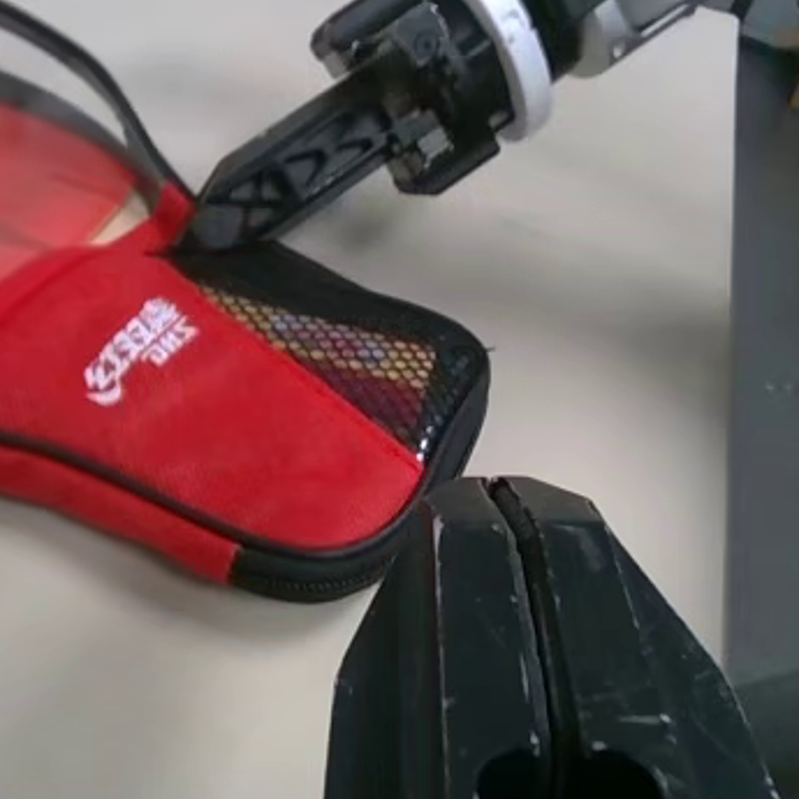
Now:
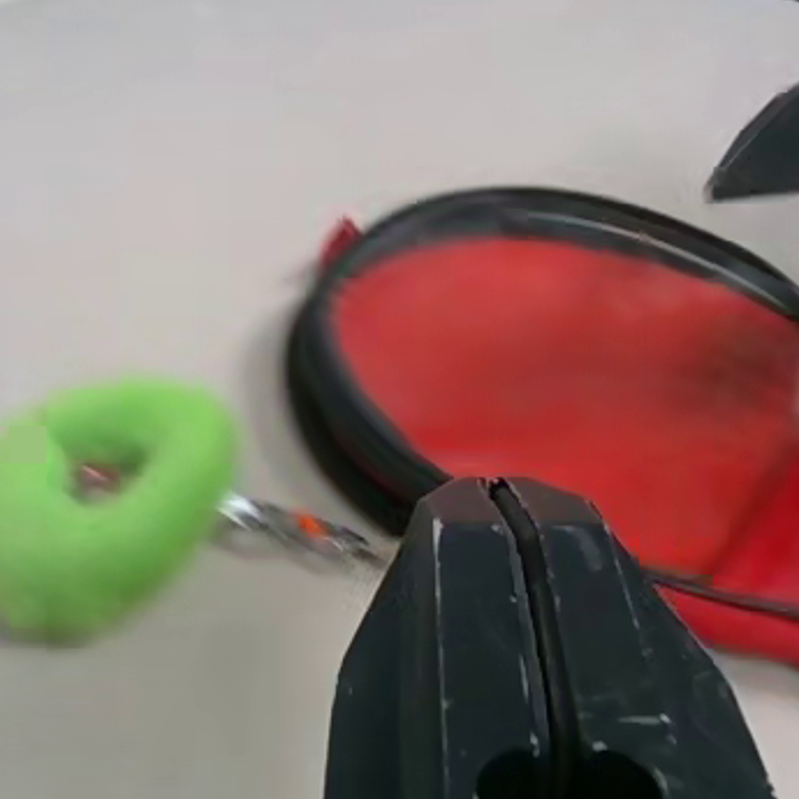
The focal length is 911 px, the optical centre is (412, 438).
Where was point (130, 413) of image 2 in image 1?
out of view
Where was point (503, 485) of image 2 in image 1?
on the gripper
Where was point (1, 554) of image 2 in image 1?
out of view
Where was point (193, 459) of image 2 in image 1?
out of view
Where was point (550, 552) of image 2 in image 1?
on the gripper
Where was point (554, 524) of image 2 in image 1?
on the gripper
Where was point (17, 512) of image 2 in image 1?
out of view
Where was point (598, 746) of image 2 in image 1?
on the gripper
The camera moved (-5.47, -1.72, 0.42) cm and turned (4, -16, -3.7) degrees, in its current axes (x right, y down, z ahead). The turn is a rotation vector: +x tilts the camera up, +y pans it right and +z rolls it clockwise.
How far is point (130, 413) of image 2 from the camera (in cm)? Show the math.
Match in image 1: out of view, so can't triangulate
Estimated depth ≈ 23.3 cm
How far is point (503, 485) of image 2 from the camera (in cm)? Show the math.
Match in image 1: it moves with the camera, so can't triangulate
Estimated depth ≈ 8.7 cm
